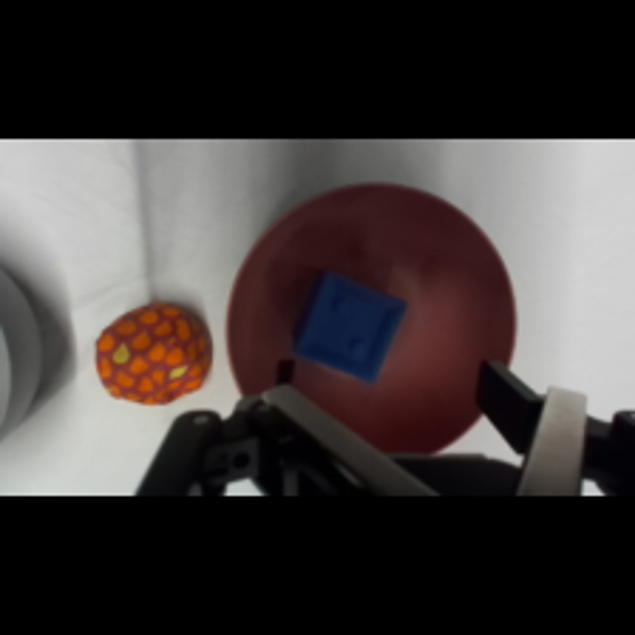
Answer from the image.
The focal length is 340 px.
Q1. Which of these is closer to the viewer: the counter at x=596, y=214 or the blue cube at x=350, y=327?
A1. the blue cube

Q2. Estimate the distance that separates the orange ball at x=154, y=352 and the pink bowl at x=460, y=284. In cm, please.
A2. roughly 20.0 cm

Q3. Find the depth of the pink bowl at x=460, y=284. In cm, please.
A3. roughly 23.0 cm

